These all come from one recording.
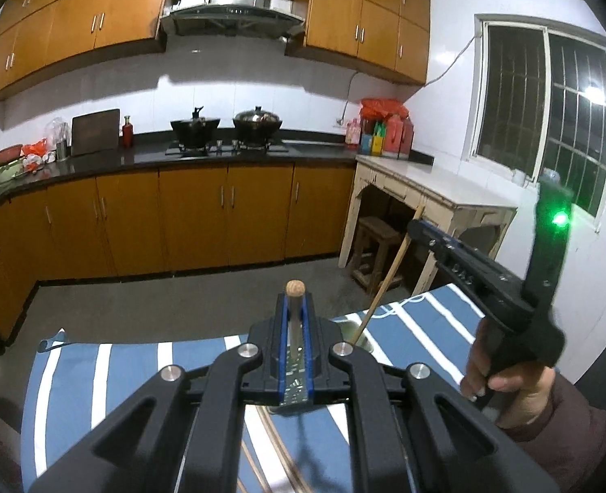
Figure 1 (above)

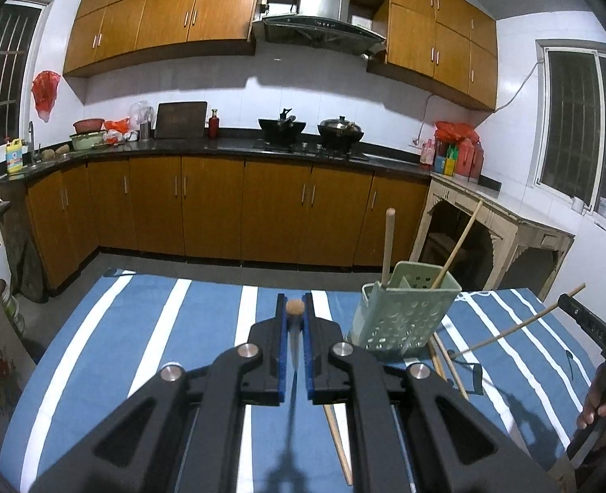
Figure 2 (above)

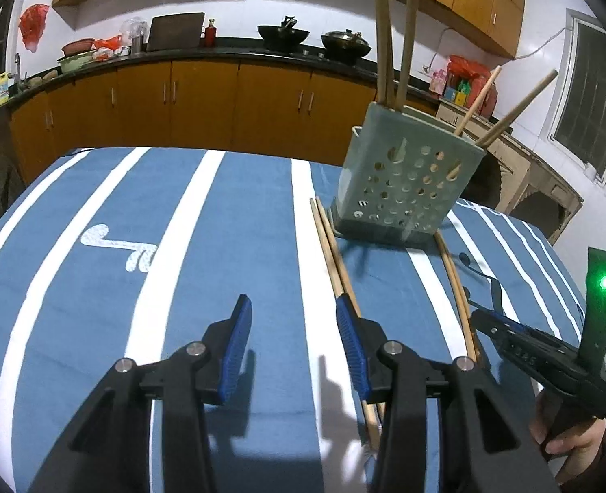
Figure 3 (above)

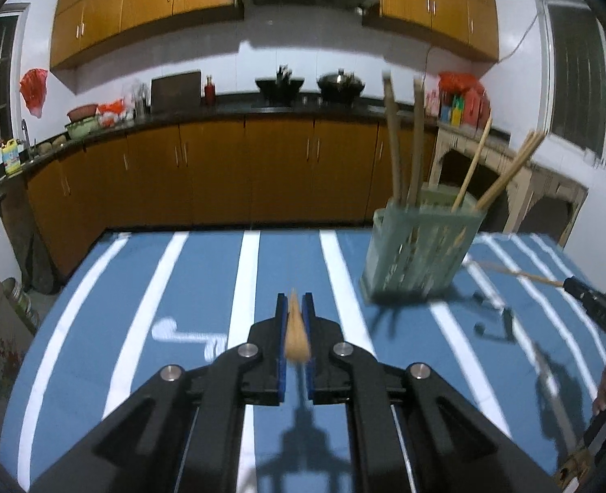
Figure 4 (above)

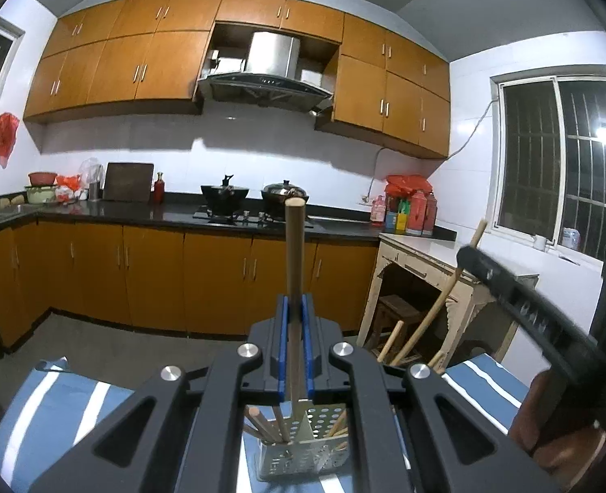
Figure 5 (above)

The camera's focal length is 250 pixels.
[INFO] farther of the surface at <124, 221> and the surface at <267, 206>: the surface at <267, 206>
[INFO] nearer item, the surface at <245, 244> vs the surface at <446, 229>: the surface at <245, 244>
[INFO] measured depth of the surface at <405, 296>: 152 centimetres
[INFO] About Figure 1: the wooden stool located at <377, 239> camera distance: 140 centimetres
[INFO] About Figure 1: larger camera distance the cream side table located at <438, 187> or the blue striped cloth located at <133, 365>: the cream side table
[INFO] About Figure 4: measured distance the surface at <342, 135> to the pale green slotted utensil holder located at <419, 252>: 124 centimetres
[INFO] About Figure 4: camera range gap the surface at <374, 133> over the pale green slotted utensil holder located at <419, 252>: 105 centimetres
